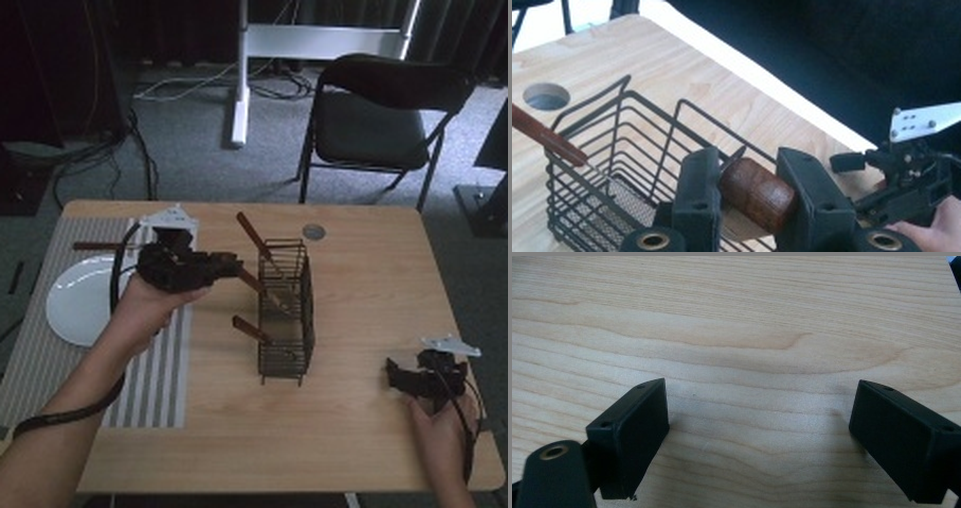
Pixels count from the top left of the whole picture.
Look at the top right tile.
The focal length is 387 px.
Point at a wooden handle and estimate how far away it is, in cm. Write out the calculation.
Pixel: (759, 194)
Opposite edges: (724, 171), (787, 215)
Apparent size = √((787 − 724)² + (215 − 171)²) = 77 px
True size ≈ 1.9 cm
Distance = focal length × true size / apparent size = 387 × 1.9 / 77 = 9.5 cm
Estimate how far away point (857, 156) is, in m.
0.47
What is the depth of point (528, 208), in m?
0.34
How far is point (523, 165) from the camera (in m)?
0.37
